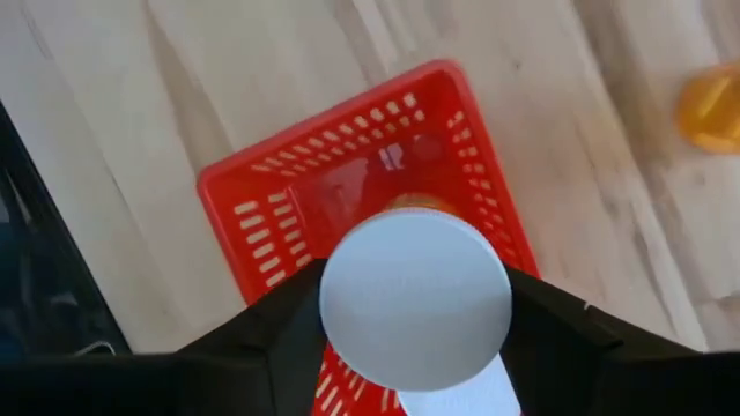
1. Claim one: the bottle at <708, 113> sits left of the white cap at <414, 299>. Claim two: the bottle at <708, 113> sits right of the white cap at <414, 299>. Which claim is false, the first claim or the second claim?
the first claim
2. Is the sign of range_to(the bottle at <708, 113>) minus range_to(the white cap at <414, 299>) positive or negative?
positive
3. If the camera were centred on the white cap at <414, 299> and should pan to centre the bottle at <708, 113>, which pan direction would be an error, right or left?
left
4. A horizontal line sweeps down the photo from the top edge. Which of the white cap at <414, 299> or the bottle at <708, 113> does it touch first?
the bottle
